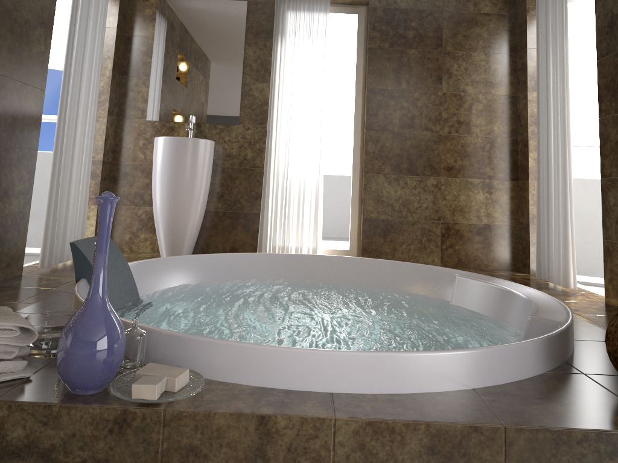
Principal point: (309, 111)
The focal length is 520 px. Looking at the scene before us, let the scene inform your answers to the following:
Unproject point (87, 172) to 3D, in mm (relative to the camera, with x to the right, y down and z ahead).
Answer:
(-1562, 432, 3682)

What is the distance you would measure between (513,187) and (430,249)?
34.1 inches

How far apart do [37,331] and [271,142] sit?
3.02 m

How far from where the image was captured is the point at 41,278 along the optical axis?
2.90 metres

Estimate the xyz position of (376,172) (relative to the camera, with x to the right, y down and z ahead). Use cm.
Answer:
(56, 50, 428)

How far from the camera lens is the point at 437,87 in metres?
4.39

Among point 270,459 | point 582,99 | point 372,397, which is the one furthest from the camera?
point 582,99

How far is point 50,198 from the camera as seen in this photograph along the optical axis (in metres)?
3.17

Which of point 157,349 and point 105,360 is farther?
point 157,349

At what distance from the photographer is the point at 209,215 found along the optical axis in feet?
13.8

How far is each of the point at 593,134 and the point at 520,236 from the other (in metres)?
0.98

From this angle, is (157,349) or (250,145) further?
(250,145)

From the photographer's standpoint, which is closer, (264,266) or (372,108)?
(264,266)

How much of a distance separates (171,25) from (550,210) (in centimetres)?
328

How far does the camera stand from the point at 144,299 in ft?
7.02

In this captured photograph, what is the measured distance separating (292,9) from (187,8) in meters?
0.90

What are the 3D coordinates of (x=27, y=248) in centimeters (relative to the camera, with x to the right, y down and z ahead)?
(-210, 102, 388)

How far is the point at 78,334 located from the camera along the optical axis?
1.06m

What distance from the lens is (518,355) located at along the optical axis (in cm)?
129

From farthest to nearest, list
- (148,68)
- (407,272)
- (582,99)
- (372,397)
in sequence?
(148,68), (582,99), (407,272), (372,397)

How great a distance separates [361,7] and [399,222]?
1.88 metres

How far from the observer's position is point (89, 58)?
365cm

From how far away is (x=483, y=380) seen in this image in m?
1.23
